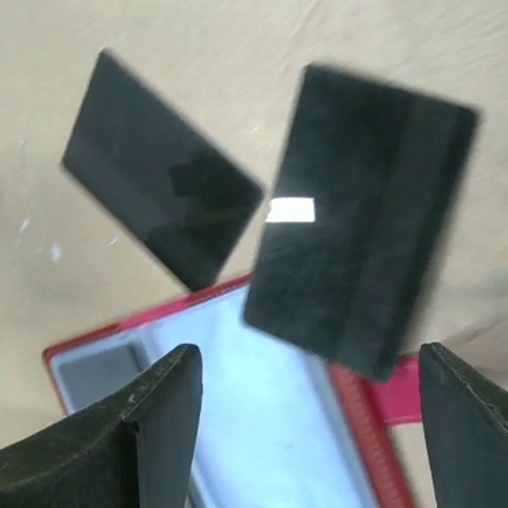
Q: From this photo, how wide is the black card at (378, 137)?
A: 0.054 m.
Q: What is the longest measurement of the black card at (378, 137)?
A: 0.085 m.
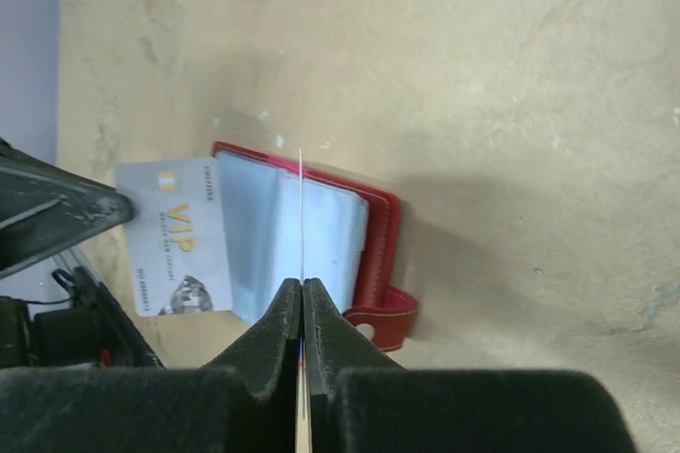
Q: From this photo, how wide is the silver VIP card at (175, 234)?
A: 0.051 m.
Q: What is the longest measurement of the silver VIP card at (175, 234)?
A: 0.081 m.
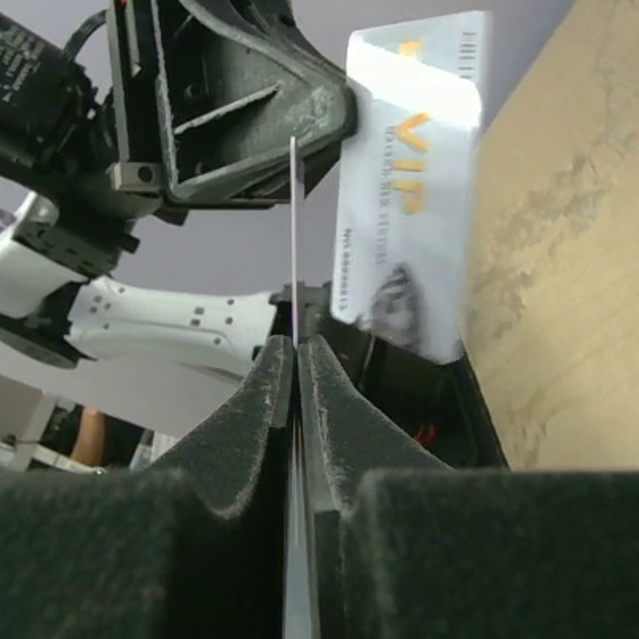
Q: What is the longest measurement of the silvery credit card at (415, 61)?
A: 0.084 m.
